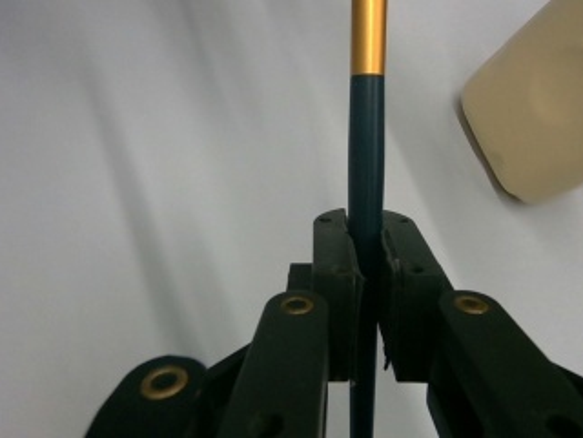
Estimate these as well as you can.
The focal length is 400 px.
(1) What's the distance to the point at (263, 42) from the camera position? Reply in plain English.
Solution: Roughly 20.1 cm.
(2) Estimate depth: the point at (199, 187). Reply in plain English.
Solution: Estimated at 16.6 cm.
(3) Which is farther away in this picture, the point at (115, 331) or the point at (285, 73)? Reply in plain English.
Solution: I'd go with the point at (285, 73).
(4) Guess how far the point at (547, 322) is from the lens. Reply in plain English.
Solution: Depth: 19.8 cm.
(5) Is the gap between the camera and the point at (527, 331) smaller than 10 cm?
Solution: no
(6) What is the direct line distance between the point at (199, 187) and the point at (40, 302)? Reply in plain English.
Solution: Looks like 6.7 cm.
